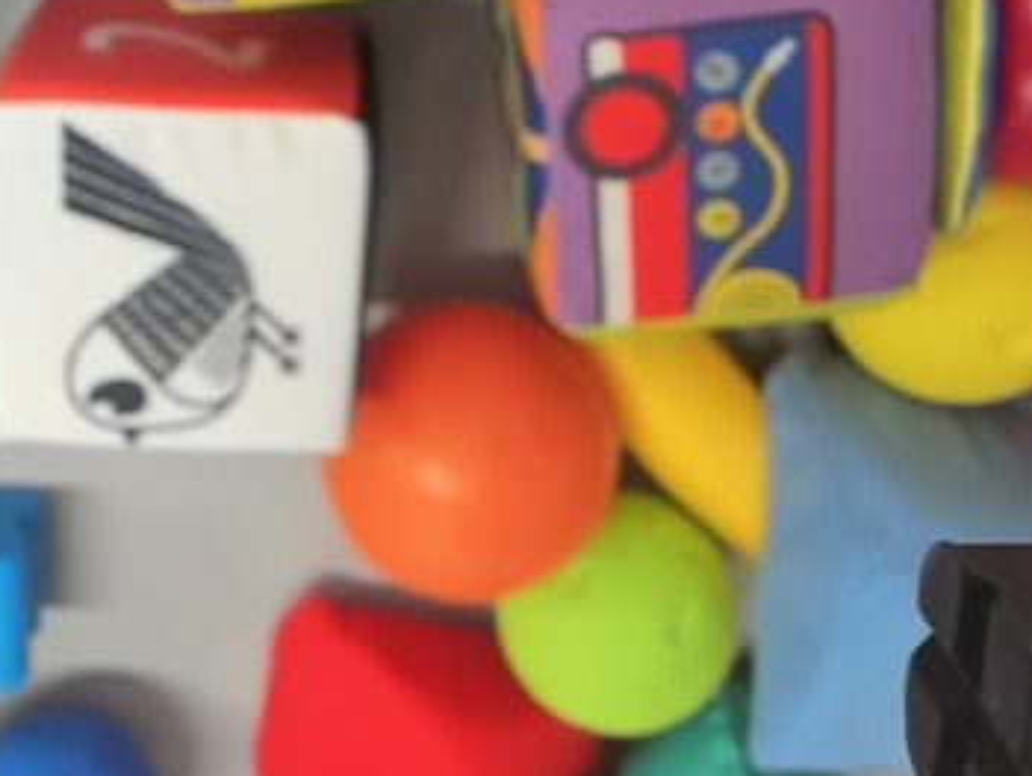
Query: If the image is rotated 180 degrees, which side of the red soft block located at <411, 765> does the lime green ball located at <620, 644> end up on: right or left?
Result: Left.
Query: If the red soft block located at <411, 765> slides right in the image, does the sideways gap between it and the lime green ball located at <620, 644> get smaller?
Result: Yes.
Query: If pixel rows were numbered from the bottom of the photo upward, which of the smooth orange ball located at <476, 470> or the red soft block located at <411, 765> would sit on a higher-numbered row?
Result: The smooth orange ball.
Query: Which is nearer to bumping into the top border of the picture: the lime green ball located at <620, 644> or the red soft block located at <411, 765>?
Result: The lime green ball.
